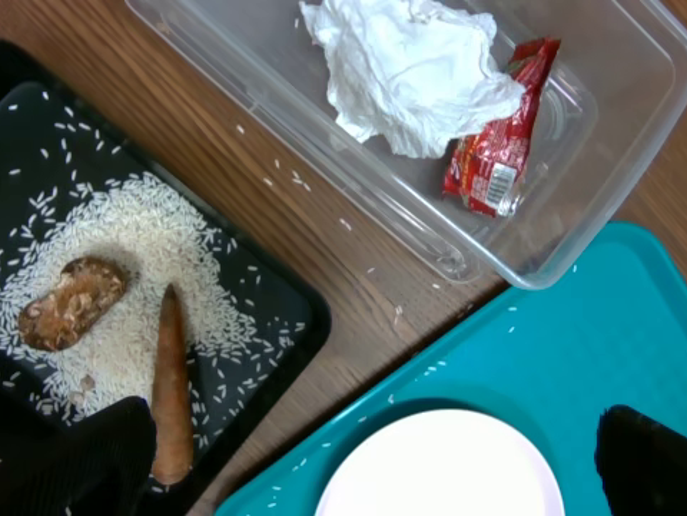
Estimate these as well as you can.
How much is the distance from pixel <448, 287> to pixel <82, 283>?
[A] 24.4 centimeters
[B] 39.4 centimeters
A
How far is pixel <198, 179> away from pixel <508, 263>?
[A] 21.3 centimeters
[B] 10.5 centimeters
A
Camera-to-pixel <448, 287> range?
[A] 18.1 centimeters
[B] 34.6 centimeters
B
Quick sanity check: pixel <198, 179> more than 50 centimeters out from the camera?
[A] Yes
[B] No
B
